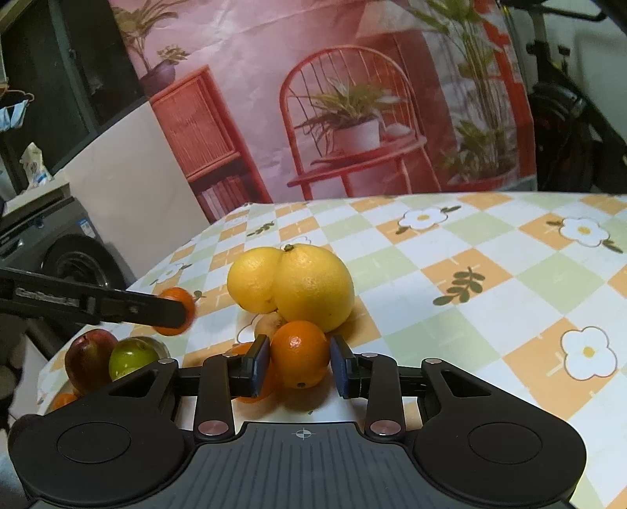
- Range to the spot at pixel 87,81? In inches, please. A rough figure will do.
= 35
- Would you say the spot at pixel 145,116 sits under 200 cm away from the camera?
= yes
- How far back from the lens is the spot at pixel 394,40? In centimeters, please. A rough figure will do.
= 61
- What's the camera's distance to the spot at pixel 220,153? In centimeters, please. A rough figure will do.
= 76
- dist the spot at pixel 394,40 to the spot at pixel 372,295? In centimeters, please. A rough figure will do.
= 83
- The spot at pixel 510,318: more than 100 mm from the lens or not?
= yes
